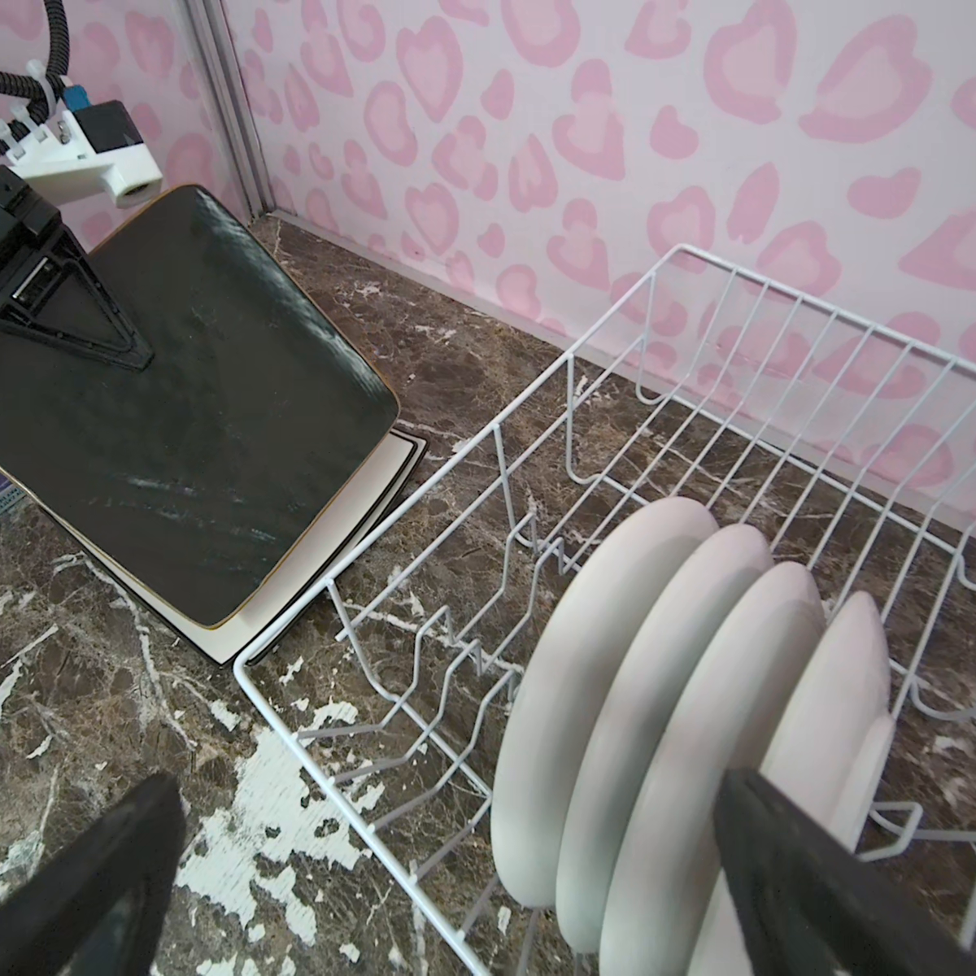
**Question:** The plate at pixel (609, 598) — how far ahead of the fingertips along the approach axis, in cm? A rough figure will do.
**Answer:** Approx. 10 centimeters.

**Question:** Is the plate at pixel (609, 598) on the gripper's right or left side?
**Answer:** Right.

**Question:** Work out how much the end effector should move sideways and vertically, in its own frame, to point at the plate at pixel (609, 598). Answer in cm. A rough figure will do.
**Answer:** 6 centimeters right; 4 centimeters down.

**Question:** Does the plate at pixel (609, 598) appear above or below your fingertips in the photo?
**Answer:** Above.

